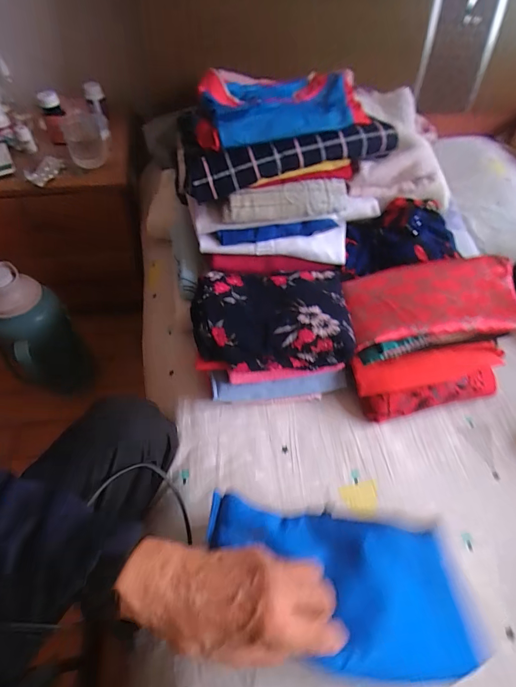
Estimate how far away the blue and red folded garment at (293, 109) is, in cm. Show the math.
Opposite edges: (199, 120), (369, 120)
Real size ≈ 25.5 cm
Apparent size = 369 - 199 = 170 px
Focal length ≈ 380 px
Depth = focal length × real size / apparent size = 380 × 25.5 / 170 = 57.0 cm
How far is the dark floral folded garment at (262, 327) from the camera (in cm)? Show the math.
Opposite edges: (191, 320), (350, 320)
Real size ≈ 24.2 cm
Apparent size = 350 - 191 = 159 px
Depth = focal length × real size / apparent size = 380 × 24.2 / 159 = 57.8 cm
